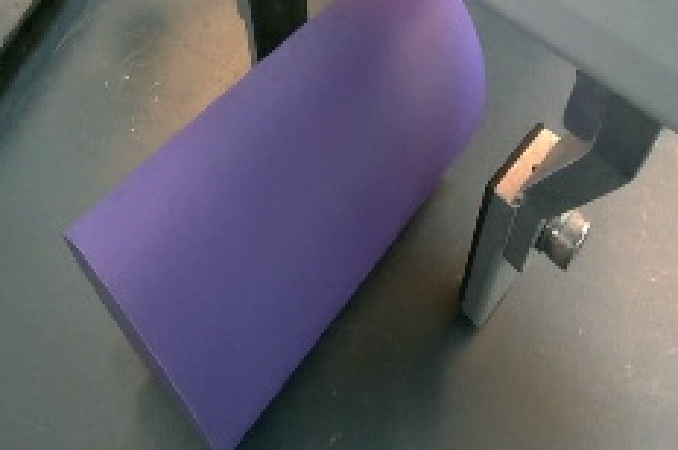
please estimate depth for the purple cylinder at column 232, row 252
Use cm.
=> 10.4 cm.
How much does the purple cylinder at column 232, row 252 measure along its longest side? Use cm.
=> 12.0 cm.
